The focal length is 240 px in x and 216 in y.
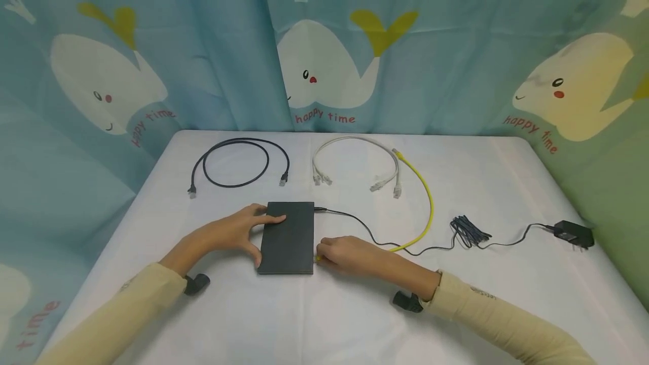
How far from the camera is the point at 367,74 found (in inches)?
20.36

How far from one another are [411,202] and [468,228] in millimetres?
125

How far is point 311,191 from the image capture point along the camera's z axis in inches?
21.91

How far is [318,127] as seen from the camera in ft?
2.239

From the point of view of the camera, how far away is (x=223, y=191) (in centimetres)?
54.7

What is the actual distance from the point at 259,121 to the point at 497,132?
2.220 feet

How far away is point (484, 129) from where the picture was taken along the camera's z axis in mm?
683

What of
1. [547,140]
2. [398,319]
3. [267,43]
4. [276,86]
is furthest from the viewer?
[547,140]

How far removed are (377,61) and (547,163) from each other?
0.525 metres

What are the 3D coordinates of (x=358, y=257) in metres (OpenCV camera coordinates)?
(0.052, 0.131, 0.372)

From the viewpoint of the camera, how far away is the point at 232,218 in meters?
0.424

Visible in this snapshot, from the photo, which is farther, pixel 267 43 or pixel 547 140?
pixel 547 140

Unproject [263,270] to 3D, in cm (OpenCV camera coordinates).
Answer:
(-11.2, 18.0, 43.9)

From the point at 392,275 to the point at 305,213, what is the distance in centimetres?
21.4

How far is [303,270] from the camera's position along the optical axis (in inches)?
17.53

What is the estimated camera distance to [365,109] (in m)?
0.605

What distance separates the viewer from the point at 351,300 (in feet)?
1.371

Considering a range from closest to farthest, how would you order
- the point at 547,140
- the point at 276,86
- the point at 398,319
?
1. the point at 398,319
2. the point at 276,86
3. the point at 547,140

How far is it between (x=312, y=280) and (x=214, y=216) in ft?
0.845

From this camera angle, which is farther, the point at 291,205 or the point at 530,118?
the point at 530,118

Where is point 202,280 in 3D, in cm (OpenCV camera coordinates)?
(-20.7, 18.7, 40.5)

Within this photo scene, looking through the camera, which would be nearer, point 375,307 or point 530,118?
point 375,307

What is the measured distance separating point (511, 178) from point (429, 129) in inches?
9.47
